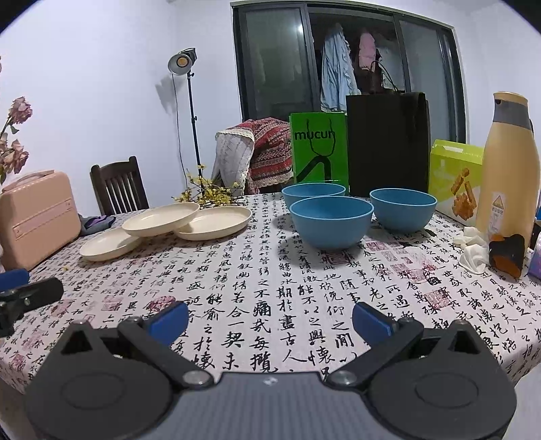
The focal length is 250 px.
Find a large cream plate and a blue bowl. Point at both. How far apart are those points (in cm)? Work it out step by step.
Large cream plate: pixel (213, 217), depth ≈ 67.6 cm
Blue bowl: pixel (329, 223), depth ≈ 38.6 cm
Offset across the image ≈ 25.4 cm
Depth offset = 67.6 − 38.6 = 29.0 cm
Distance = √(offset across the image² + depth offset²) = √(25.4² + 29.0²) = 38.6 cm
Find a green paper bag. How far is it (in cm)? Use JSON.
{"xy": [318, 135], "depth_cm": 73.4}
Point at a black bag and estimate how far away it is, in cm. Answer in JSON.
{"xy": [387, 127], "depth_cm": 63.7}
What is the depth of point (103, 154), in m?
1.050
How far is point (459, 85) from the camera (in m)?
1.756
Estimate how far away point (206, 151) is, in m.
1.985
